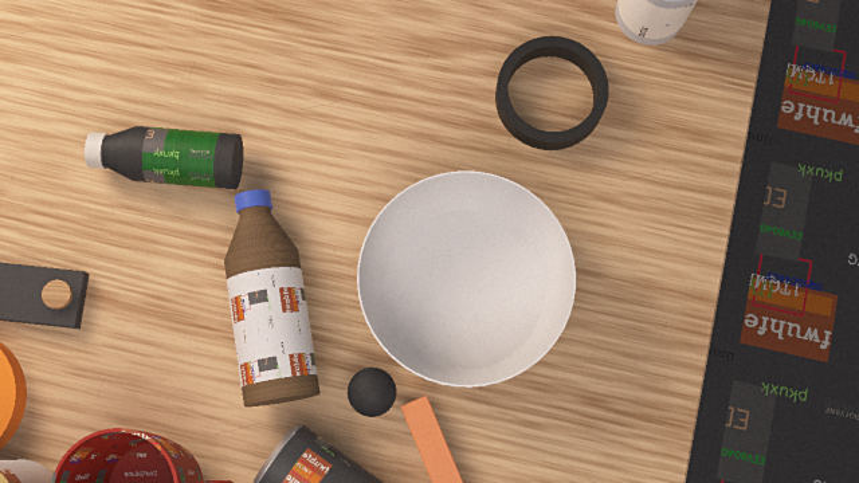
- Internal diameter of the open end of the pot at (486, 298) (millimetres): 167
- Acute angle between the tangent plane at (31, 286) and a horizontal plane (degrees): 0
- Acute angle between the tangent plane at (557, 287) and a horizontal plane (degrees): 68
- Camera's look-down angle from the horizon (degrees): 79
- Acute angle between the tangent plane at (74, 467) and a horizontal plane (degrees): 88
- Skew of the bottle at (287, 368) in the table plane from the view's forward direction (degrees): 10
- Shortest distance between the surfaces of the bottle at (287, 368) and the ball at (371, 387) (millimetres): 22
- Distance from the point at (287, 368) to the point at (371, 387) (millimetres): 67
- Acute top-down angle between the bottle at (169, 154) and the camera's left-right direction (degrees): 5
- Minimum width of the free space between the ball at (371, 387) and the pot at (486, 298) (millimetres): 16
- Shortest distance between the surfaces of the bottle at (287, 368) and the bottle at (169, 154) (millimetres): 10
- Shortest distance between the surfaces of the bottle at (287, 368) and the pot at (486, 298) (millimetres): 47
